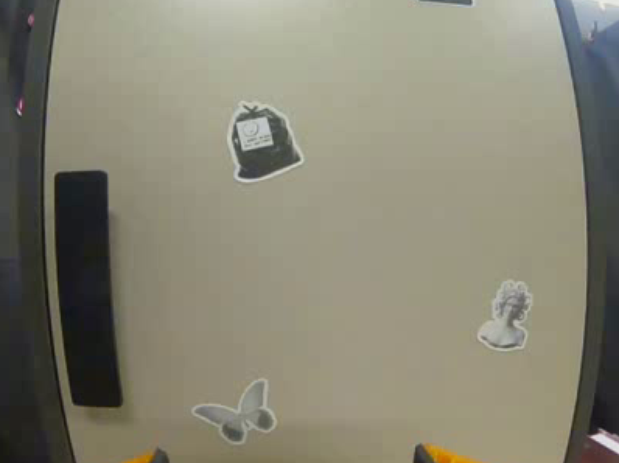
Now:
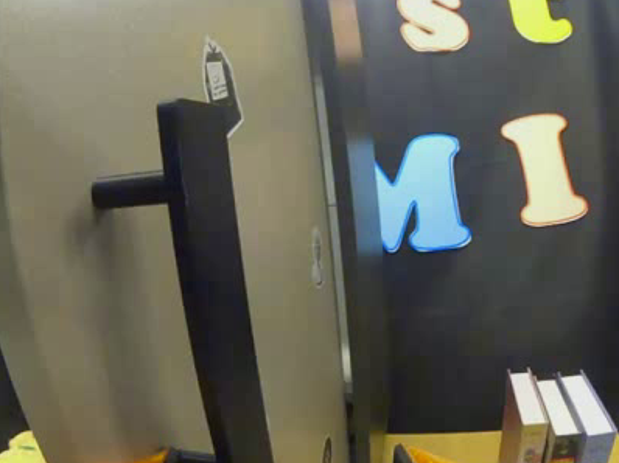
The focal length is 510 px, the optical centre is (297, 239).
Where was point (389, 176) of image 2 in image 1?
hidden
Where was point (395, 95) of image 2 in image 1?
hidden
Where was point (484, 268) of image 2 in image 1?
hidden
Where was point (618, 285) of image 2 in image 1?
hidden
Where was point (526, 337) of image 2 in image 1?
hidden
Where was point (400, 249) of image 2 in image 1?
hidden
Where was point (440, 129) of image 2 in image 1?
hidden
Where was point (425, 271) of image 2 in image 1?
hidden
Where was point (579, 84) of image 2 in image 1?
hidden
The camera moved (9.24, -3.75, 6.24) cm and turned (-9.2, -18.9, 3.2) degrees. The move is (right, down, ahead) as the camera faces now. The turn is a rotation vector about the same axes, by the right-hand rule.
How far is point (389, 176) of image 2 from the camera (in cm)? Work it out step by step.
Same point in image 1: hidden, so can't triangulate
Estimated depth ≈ 117.6 cm
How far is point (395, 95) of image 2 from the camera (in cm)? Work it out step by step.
Same point in image 1: hidden, so can't triangulate
Estimated depth ≈ 118.2 cm
